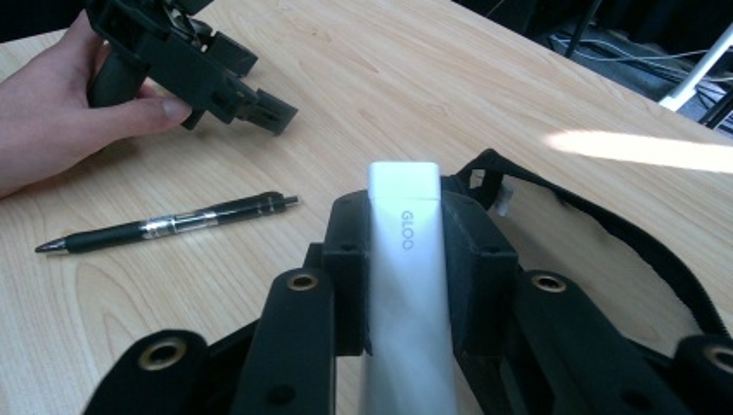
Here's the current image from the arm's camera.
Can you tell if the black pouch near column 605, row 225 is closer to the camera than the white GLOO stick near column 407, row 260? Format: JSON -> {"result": false}
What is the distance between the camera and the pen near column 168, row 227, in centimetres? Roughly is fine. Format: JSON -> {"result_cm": 22}
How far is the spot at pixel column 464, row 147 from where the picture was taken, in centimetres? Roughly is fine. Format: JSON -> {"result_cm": 30}
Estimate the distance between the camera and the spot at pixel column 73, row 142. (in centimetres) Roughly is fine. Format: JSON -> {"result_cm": 21}
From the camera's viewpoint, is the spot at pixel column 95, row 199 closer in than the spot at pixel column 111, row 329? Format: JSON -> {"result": false}
